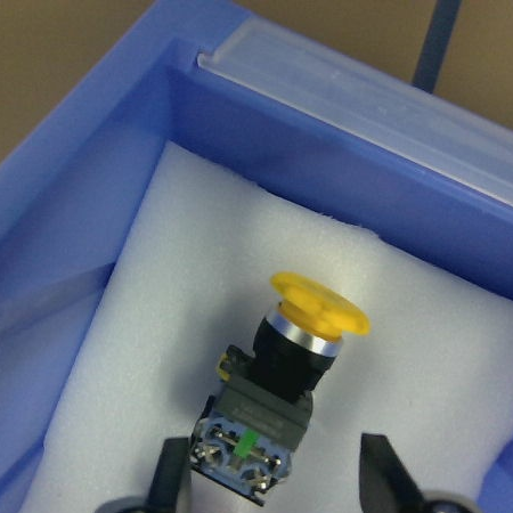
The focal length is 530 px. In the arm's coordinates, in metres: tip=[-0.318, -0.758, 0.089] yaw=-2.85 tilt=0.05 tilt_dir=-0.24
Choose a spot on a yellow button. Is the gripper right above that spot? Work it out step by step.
Yellow button: pixel (284, 392)
Spot straight below the gripper: (273, 431)
Error right in the picture ≈ 0.004 m
Error up in the picture ≈ 0.013 m
Picture right, in the arm's axes = (cos(yaw), sin(yaw)) = (cos(-2.85), sin(-2.85)) = (-0.958, -0.287)
Picture up, in the arm's axes = (-sin(yaw), cos(yaw)) = (0.287, -0.958)
Move = error right · picture right + error up · picture up = 0.004 · (-0.958, -0.287) + 0.013 · (0.287, -0.958) = (0.000, -0.014) m
Goal = tip + move = (-0.318, -0.758) + (0.000, -0.014) = (-0.318, -0.772) m
Distance to move = √(0.000² + (-0.014)²) = 0.014 m
Lined up (within 0.02 m)? 0.014 < 0.02, so yes
